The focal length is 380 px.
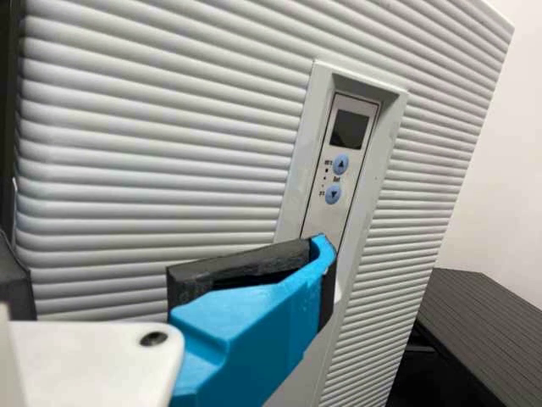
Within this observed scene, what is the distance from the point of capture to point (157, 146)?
0.535ft

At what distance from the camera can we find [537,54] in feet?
1.730

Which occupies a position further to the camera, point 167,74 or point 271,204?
point 271,204

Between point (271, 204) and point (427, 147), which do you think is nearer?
point (271, 204)

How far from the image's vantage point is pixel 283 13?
0.563 ft

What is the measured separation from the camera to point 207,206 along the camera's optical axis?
0.608ft

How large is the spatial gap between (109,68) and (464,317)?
44.0 cm

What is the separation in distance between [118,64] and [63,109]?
1.05 inches

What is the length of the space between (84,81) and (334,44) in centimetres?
11.8

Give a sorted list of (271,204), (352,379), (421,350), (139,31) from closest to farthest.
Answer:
(139,31)
(271,204)
(352,379)
(421,350)

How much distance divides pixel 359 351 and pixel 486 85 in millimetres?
222

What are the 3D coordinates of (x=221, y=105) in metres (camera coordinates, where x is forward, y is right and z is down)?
(0.171, -0.021, -0.043)

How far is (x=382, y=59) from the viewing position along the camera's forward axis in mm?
212

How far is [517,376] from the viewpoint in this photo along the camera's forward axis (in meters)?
0.340

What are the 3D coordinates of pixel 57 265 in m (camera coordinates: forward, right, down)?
(0.160, -0.088, 0.027)

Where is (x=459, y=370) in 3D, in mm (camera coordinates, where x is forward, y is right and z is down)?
(348, 174, 154)

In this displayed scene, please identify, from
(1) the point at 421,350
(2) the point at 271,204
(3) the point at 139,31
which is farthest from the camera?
(1) the point at 421,350

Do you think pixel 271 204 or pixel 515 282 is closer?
pixel 271 204

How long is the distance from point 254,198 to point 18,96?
0.110 meters

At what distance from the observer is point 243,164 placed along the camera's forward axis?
0.616 feet

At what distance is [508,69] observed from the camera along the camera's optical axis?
524mm

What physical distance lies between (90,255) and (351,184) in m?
0.150

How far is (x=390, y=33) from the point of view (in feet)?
0.685
